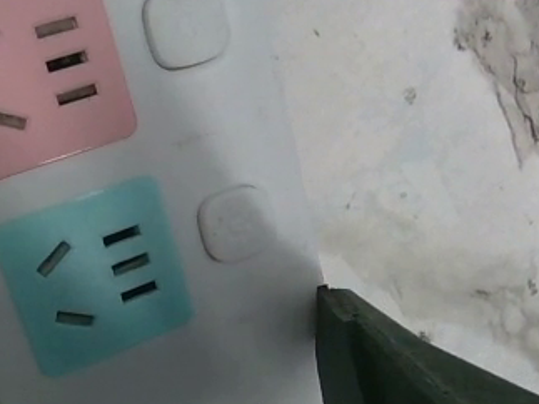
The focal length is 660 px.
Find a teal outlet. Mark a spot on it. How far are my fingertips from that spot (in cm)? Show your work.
Where the fingertips would meet: at (149, 306), depth ≈ 14.9 cm
Teal outlet: at (90, 274), depth ≈ 13.1 cm
Forward = object depth - fingertip depth = 13.1 - 14.9 = -1.8 cm
Right of the fingertips ≈ -1.1 cm
Down from the fingertips ≈ -0.9 cm
Straight-line distance = √(forward² + right² + down²) = √((-1.8)² + (-1.1)² + (-0.9)²) = 2.3 cm
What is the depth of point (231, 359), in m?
0.142
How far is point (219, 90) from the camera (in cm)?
13.1
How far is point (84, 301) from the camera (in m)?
0.132
